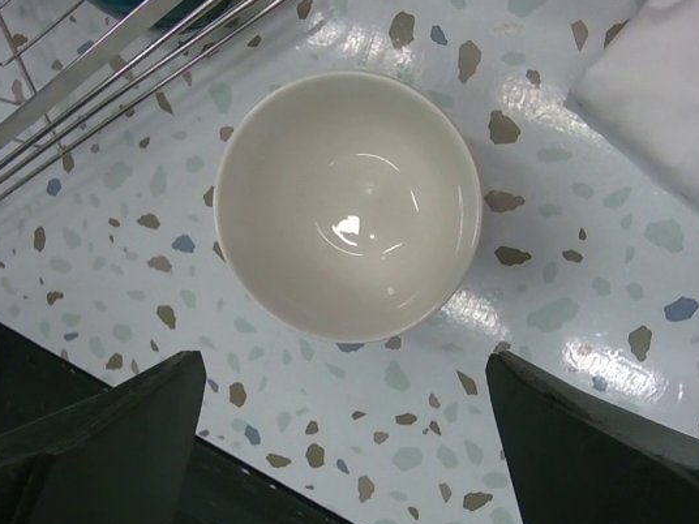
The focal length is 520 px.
Prompt: How far must the fingertips go to be at the small white bowl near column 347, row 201?
a) 208 mm
b) 145 mm
Response: b) 145 mm

